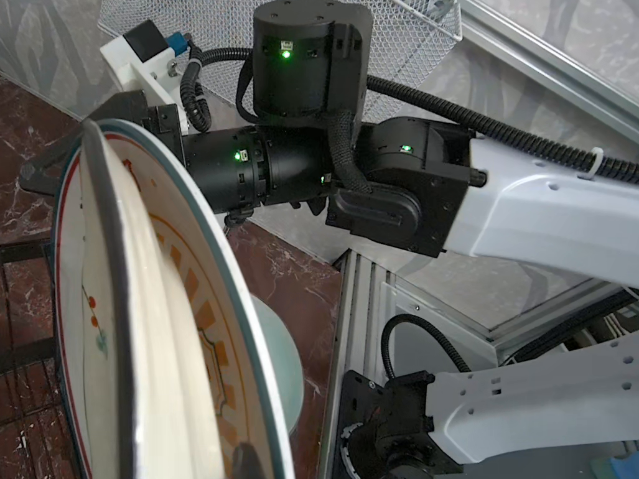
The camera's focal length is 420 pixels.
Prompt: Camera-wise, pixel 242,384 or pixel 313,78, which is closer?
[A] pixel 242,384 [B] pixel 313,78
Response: A

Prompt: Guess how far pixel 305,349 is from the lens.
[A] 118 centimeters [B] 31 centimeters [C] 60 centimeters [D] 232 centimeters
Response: C

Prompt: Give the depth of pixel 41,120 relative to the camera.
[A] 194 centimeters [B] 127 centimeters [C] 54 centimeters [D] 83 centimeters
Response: C

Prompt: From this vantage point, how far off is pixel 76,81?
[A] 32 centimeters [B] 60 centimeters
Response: B

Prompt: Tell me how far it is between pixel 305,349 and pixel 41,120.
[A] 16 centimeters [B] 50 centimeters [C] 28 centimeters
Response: B

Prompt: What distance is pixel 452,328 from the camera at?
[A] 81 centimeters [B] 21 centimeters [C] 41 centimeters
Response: A

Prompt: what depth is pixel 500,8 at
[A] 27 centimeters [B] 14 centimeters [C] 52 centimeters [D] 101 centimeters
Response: C

